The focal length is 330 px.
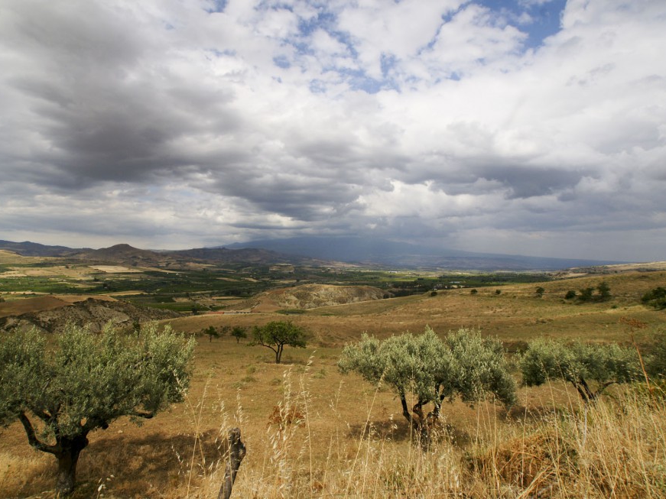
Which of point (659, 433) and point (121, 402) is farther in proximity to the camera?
point (121, 402)

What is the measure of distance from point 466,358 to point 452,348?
9.18 feet

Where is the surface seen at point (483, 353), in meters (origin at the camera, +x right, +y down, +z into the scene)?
(8.77, 6.14, 19.55)

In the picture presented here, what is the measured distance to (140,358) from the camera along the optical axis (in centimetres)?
1562

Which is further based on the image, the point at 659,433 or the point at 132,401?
the point at 132,401

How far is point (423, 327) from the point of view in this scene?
68364mm

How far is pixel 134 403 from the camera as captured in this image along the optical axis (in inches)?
529

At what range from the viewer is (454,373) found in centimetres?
1814

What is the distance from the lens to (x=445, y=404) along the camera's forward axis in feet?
89.5

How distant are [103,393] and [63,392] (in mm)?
1622

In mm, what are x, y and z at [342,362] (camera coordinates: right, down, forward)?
(610, 7646, 21918)

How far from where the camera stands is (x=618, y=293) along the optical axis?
81593mm

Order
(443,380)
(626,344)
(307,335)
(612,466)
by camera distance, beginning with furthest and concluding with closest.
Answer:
(307,335)
(626,344)
(443,380)
(612,466)

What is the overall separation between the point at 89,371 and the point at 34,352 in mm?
2650

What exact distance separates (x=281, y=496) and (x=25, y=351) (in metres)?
14.6

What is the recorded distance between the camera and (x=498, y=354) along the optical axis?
2097cm

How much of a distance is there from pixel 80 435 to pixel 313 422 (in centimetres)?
1276

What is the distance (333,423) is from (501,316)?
6520cm

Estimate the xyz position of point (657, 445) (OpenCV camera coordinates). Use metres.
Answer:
(4.71, 2.88, 4.99)

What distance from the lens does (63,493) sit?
40.8 feet

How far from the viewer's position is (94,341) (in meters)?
15.4

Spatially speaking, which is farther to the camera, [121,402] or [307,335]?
[307,335]

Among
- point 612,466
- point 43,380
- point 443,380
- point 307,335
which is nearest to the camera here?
point 612,466
